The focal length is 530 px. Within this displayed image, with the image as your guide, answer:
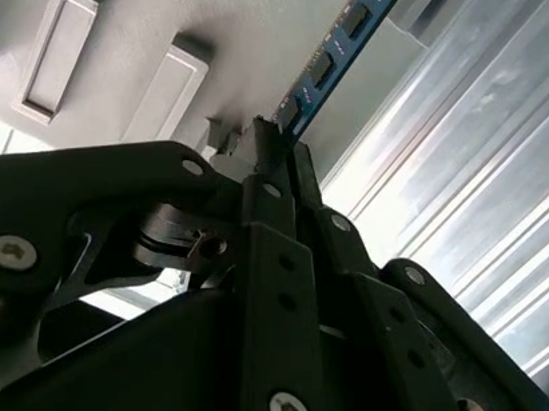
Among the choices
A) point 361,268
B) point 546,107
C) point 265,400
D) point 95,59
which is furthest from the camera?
point 546,107

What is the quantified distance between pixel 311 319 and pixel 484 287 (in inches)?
9.32

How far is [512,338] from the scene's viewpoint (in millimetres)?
317

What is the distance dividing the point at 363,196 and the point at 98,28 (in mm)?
143

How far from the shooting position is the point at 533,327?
1.026 ft

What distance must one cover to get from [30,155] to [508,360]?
102mm

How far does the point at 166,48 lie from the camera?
0.213 metres

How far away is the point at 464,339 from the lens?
0.362ft

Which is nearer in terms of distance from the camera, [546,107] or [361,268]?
[361,268]

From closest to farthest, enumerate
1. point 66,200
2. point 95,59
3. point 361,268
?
point 66,200 → point 361,268 → point 95,59

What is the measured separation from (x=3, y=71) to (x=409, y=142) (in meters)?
0.182

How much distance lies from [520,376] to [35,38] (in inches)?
8.04

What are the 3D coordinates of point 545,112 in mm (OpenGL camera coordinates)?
(120, 41, -242)

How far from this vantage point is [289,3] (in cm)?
20.6

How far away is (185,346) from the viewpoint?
0.077m

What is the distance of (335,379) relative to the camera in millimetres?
87

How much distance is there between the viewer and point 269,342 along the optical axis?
0.252 feet

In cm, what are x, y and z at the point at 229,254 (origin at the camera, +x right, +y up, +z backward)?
(-0.9, -1.0, -10.4)

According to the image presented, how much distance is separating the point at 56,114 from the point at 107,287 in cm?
14.5

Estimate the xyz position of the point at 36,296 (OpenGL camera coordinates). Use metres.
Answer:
(-0.033, -0.013, -0.071)

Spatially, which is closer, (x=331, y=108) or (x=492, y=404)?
(x=492, y=404)

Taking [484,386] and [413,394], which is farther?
[484,386]

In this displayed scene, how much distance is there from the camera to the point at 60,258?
7.8cm
